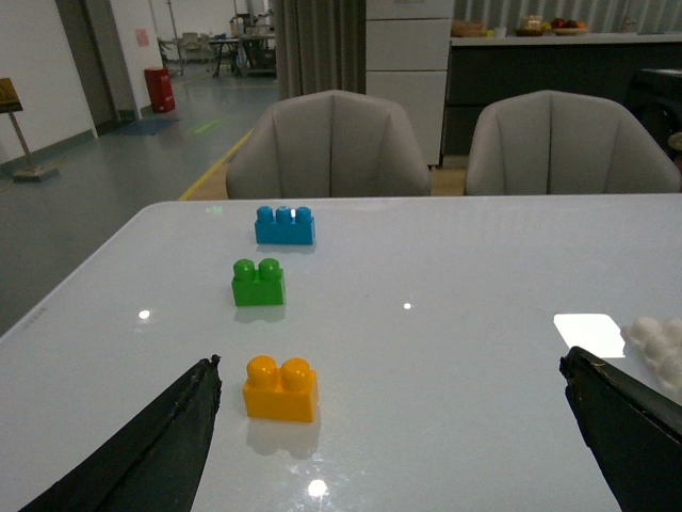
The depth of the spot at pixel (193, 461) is 3.4 inches.
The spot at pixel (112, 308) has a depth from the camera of 22.3 inches.
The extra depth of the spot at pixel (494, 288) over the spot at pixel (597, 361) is 19.4 inches.
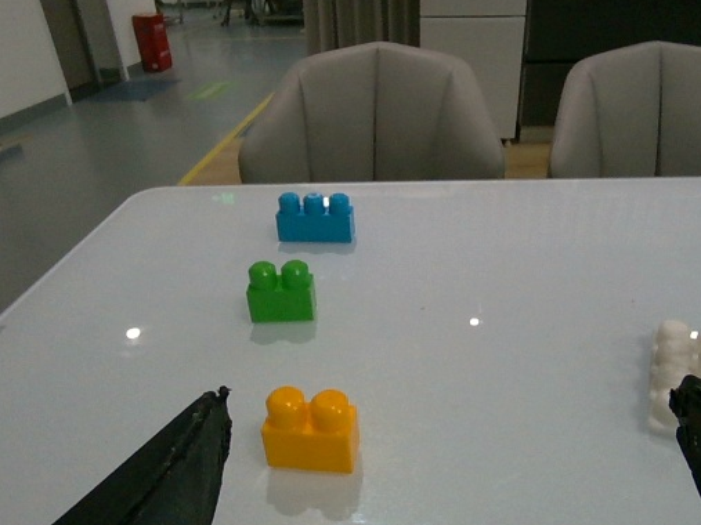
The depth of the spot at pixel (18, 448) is 17.6 inches.
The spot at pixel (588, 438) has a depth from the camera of 16.0 inches.
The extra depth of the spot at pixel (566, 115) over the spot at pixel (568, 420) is 21.8 inches.
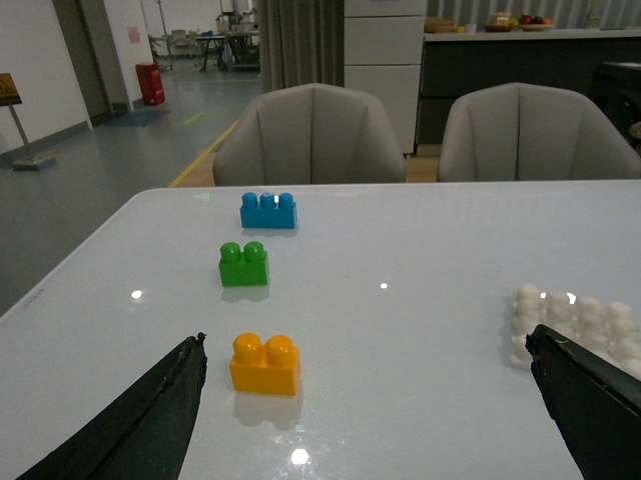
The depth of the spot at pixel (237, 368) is 15.0 inches.
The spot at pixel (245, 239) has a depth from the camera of 26.7 inches.
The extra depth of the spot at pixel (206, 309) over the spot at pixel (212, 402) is 5.0 inches.
